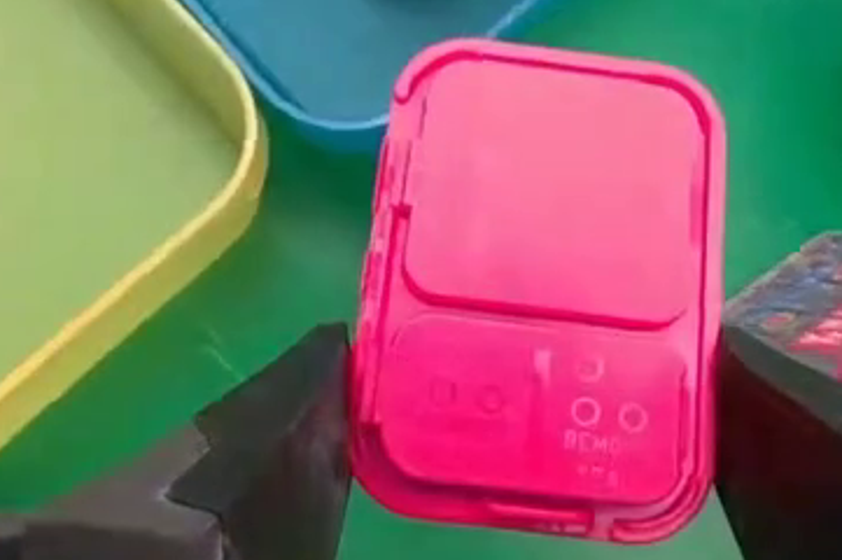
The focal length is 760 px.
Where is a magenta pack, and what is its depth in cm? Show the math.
Location: (542, 316)
Opposite edges: (520, 528), (572, 55)
Apparent span = sqrt((572 - 520)^2 + (528 - 55)^2) = 476 px
Real span: about 6.0 cm
Depth = focal length * real span / apparent span = 760 * 6.0 / 476 = 9.6 cm
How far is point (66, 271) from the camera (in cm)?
18.6
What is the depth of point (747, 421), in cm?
8.8
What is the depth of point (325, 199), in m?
0.188
